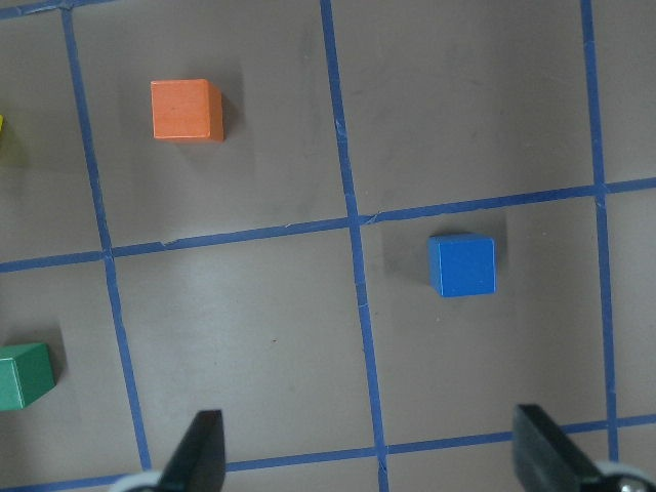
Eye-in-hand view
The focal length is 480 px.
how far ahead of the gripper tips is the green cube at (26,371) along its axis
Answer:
27.9 cm or so.
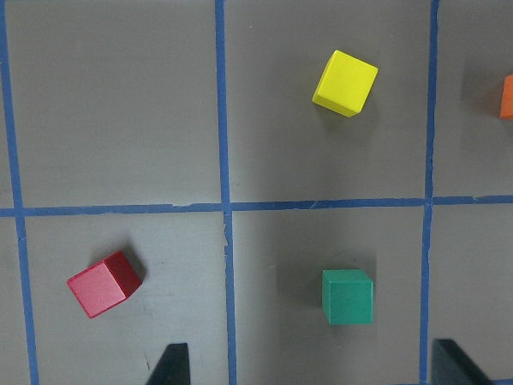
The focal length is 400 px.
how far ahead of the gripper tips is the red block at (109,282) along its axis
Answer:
25.7 cm or so.
